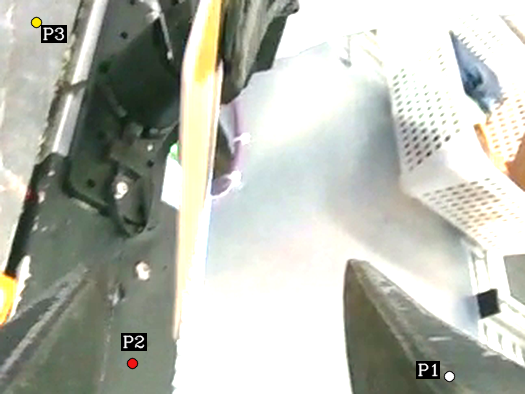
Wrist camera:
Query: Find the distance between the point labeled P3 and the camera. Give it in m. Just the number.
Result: 0.475
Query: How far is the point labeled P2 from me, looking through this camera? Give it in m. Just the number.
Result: 0.413
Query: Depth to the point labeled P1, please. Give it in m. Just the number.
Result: 0.087
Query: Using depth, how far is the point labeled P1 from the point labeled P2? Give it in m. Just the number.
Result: 0.349
